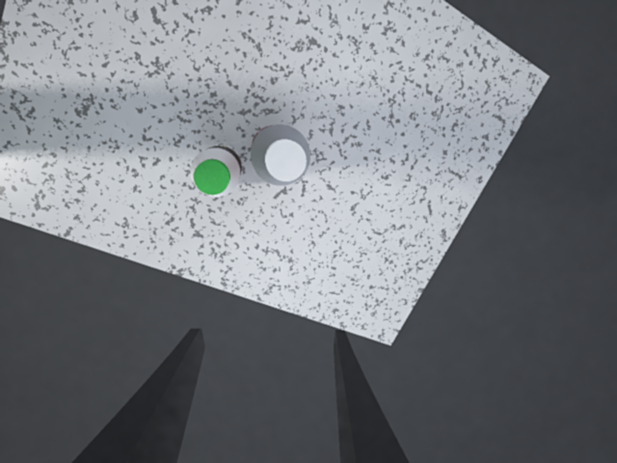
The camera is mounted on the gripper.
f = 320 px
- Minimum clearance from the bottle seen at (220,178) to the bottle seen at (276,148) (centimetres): 1.4 centimetres
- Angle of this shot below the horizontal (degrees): 70 degrees
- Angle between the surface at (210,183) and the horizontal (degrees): 0 degrees
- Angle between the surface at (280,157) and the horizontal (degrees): 0 degrees
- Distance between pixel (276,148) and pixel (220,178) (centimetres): 7.2 centimetres
